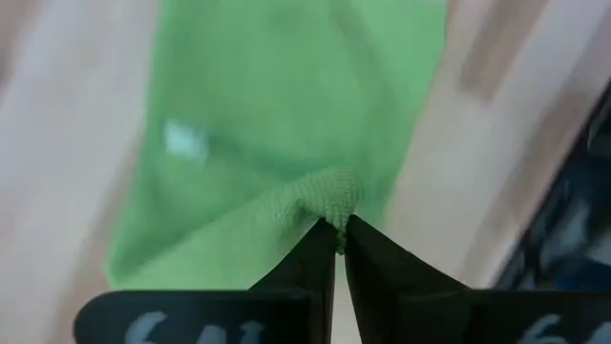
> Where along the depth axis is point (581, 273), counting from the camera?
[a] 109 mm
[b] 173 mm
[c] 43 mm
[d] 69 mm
[b] 173 mm
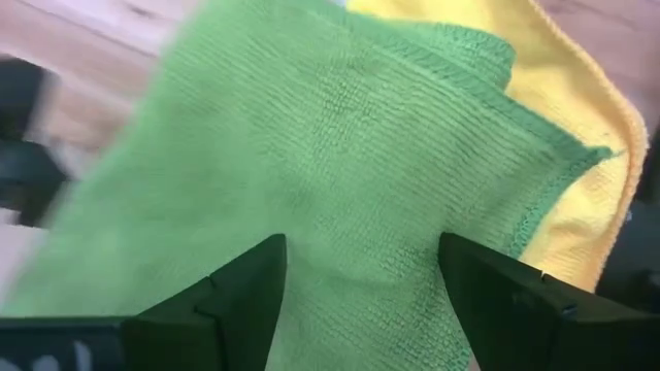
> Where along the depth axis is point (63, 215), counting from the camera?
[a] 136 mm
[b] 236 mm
[a] 136 mm
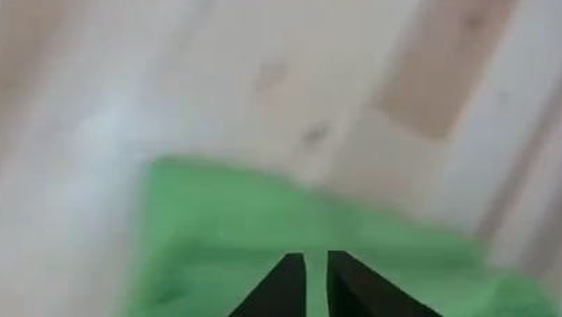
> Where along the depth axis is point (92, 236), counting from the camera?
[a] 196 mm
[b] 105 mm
[a] 196 mm
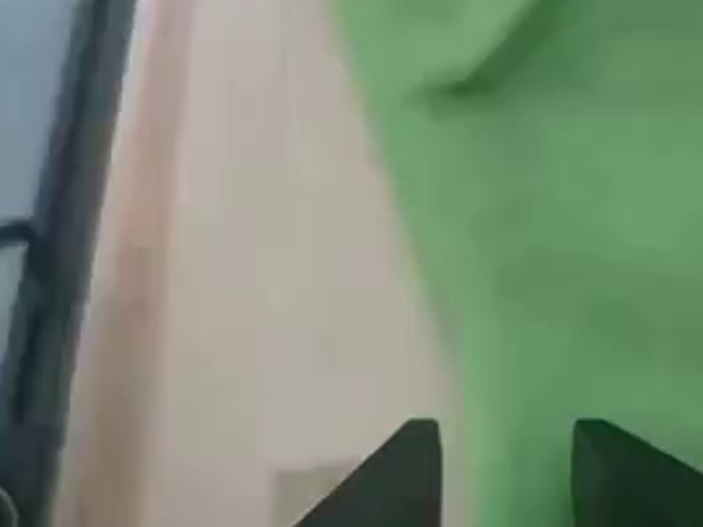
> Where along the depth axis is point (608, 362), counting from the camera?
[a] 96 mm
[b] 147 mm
[b] 147 mm
